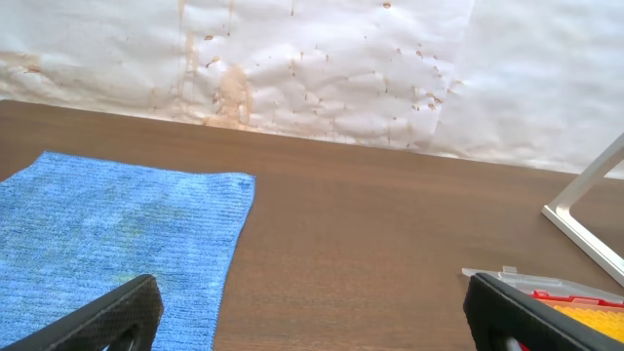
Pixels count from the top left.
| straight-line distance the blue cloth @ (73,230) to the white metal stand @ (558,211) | 638 millimetres. |
